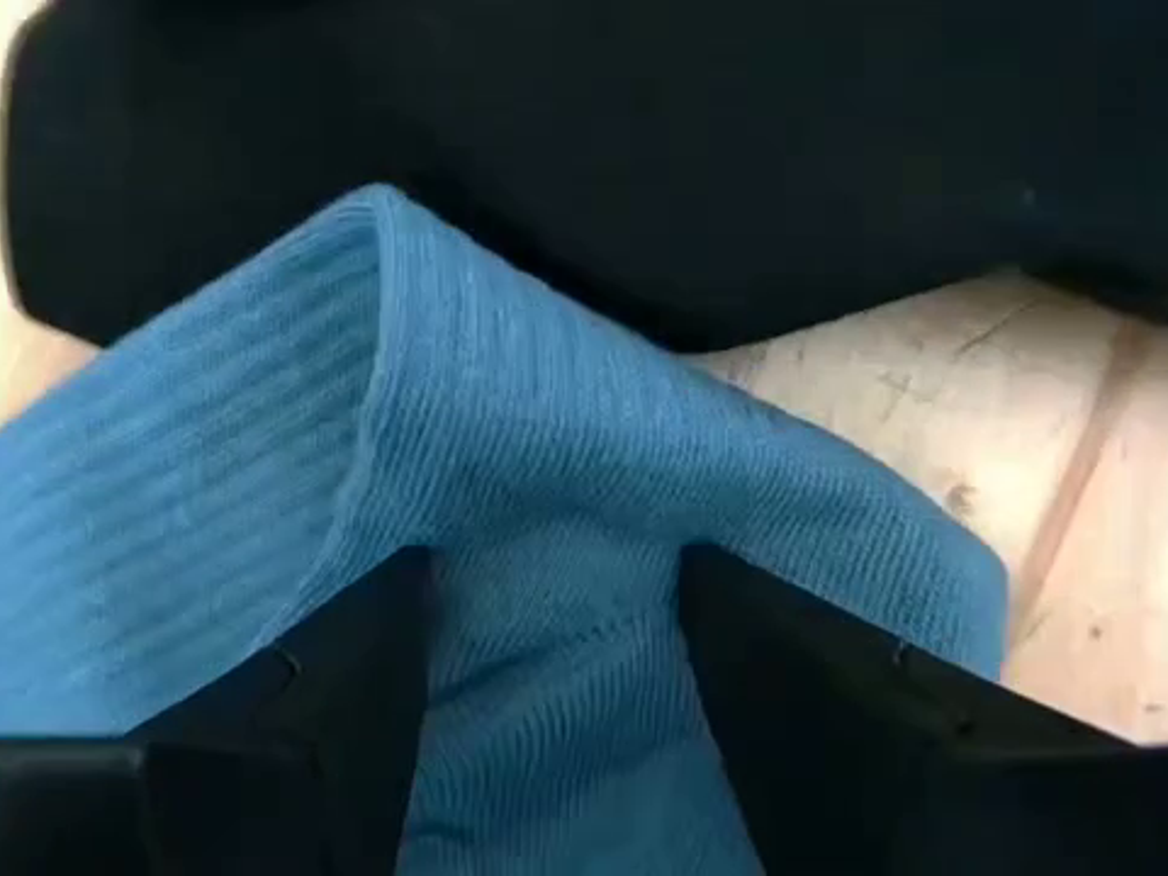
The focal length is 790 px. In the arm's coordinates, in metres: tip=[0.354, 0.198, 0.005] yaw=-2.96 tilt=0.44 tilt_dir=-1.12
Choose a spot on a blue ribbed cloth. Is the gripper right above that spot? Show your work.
Blue ribbed cloth: pixel (500, 509)
Going straight down, the gripper lands at: (553, 575)
Offset right in the image: about -0.006 m
Offset up in the image: about 0.009 m
Image right, in the arm's axes = (cos(yaw), sin(yaw)) = (cos(-2.96), sin(-2.96)) = (-0.984, -0.181)
Image up, in the arm's axes = (-sin(yaw), cos(yaw)) = (0.181, -0.984)
Move = offset right * image right + offset up * image up = -0.006 * (-0.984, -0.181) + 0.009 * (0.181, -0.984) = (0.008, -0.008) m
Target = tip + move = (0.354, 0.198) + (0.008, -0.008) = (0.362, 0.190) m
Length of the move = sqrt(0.008^2 + (-0.008)^2) = 0.011 m
Lined up (within 0.02 m)? 0.011 < 0.02, so yes
